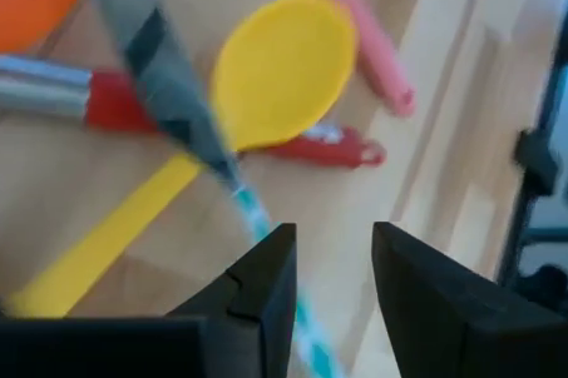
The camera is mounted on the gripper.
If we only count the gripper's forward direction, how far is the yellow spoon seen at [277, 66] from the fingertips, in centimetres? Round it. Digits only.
5
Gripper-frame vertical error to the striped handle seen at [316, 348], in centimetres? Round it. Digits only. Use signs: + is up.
-7
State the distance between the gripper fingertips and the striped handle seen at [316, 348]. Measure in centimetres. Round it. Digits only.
8
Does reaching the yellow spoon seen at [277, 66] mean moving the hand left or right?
left
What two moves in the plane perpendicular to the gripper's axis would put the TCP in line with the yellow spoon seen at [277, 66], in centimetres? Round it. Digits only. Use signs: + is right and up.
(-2, 4)
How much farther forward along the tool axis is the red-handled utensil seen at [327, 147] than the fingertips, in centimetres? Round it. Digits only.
7
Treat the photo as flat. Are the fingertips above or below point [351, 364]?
above
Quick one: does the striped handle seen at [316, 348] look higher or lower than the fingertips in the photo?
lower
